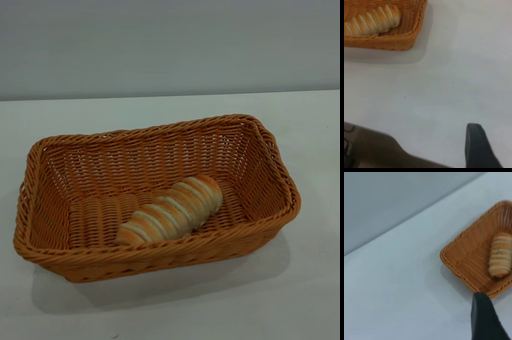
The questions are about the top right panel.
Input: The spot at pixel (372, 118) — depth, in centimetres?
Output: 44.6 cm
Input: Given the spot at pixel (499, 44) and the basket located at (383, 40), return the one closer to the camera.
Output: The basket located at (383, 40)
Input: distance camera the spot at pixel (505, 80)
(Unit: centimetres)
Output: 46.9 cm
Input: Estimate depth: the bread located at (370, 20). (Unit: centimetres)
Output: 48.2 cm
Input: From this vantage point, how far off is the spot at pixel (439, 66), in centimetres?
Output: 49.3 cm
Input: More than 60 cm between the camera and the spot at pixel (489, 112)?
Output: No
